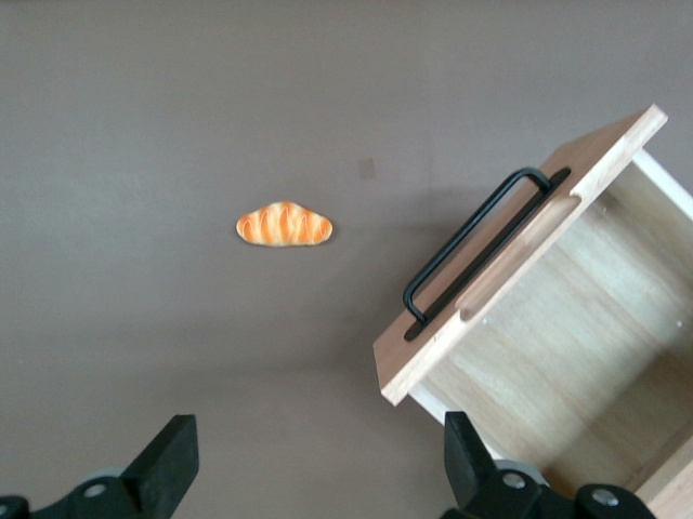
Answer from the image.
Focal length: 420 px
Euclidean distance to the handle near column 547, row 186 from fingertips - 29.4 cm
